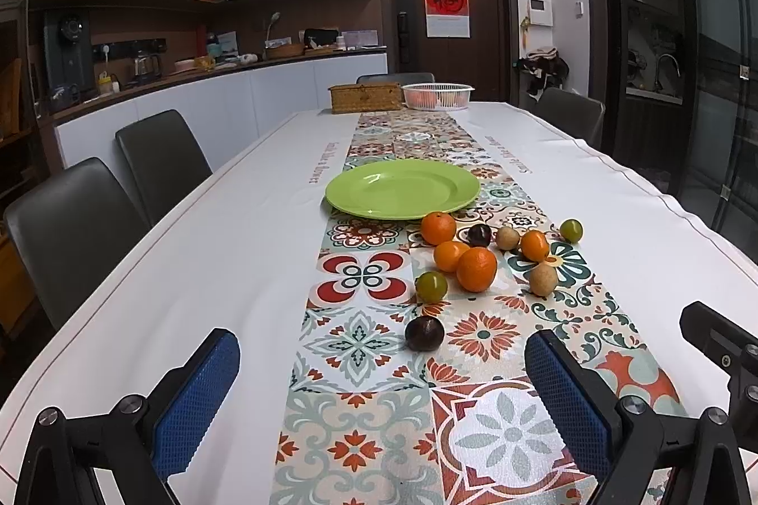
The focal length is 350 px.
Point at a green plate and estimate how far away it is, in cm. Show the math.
Pixel: (387, 189)
Edge pixels: (326, 189), (478, 189)
Span in the image = 478 - 326 = 152 px
True span ≈ 21.6 cm
Distance from the camera = focal length × true span / span in the image = 350 × 21.6 / 152 = 49.7 cm
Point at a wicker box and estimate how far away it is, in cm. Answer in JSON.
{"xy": [384, 95], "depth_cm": 116.5}
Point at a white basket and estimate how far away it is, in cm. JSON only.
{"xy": [425, 95], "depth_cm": 112.5}
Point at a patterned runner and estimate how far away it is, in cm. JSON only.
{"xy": [421, 466], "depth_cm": 16.8}
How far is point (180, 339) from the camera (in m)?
0.268
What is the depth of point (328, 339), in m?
0.267
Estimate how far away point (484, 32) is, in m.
2.245
